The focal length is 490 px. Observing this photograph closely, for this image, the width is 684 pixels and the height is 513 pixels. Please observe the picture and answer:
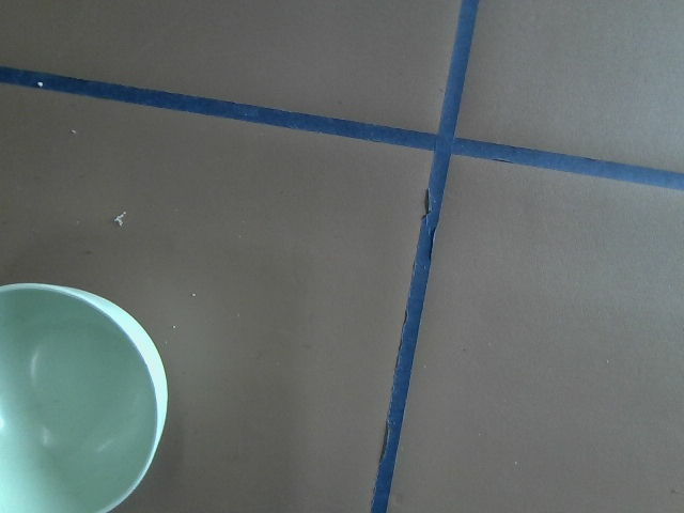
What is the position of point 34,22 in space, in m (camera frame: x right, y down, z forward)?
(-0.189, -0.142, 0.300)

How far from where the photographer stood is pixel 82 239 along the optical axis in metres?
0.312

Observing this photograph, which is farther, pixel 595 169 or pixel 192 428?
pixel 192 428

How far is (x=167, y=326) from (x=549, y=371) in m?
0.244

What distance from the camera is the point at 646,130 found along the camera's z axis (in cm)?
29.6

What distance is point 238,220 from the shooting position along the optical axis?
30.8 cm

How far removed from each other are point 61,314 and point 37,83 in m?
0.143

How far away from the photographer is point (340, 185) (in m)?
0.304

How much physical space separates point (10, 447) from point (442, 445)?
0.871 feet

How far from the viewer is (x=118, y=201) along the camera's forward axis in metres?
0.309

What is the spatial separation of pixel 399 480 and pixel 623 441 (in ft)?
0.476

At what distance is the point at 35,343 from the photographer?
0.991 feet

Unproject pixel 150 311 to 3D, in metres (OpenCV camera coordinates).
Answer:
(-0.123, 0.036, 0.315)

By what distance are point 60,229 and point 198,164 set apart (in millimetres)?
98

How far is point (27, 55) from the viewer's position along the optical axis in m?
0.302

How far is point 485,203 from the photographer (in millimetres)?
303

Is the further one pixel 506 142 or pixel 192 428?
pixel 192 428

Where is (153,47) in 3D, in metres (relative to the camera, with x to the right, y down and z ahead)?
(-0.115, -0.126, 0.300)

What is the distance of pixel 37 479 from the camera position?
293 millimetres

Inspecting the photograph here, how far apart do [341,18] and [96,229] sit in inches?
7.83
